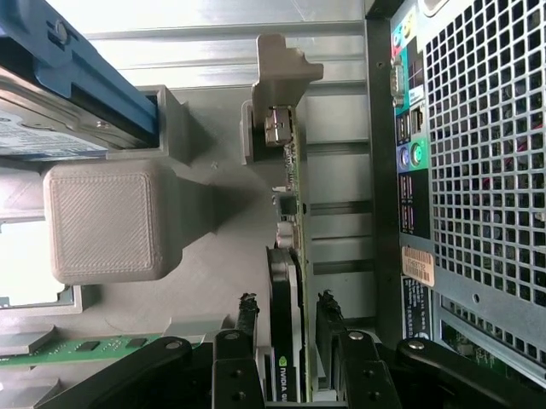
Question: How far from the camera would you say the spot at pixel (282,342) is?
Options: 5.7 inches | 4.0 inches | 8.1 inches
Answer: 5.7 inches

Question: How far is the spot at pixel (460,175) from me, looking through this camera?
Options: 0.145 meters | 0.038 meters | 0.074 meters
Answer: 0.145 meters

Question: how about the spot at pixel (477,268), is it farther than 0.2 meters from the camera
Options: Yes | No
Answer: No

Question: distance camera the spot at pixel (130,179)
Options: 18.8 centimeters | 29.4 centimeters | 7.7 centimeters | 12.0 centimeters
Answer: 7.7 centimeters

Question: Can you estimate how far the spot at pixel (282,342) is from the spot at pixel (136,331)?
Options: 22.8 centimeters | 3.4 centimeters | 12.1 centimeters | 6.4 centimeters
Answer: 12.1 centimeters

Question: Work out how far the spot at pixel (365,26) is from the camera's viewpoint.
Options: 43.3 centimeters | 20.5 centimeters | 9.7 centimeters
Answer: 20.5 centimeters

